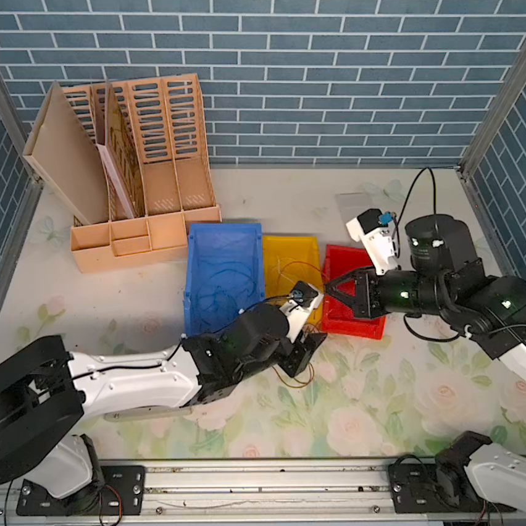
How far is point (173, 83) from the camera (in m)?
1.044
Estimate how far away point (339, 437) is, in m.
0.815
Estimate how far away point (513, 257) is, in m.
1.098
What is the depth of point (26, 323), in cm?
94.4
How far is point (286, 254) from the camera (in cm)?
102.6
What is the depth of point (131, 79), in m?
1.049
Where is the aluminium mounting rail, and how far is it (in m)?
(197, 514), 0.737 m
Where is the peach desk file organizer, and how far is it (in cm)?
(162, 123), 111.6 cm
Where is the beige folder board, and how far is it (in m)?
(60, 142), 0.990 m
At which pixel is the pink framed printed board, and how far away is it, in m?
(116, 153), 0.904 m
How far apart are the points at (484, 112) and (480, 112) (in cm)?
1.2
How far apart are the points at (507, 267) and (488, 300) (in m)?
0.718
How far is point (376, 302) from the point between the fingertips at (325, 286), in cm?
10.4
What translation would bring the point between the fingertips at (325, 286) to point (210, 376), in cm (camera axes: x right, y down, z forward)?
-17.2, 10.1, -10.7
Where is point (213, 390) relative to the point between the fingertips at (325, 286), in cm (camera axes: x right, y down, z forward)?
-16.9, 12.0, -10.4
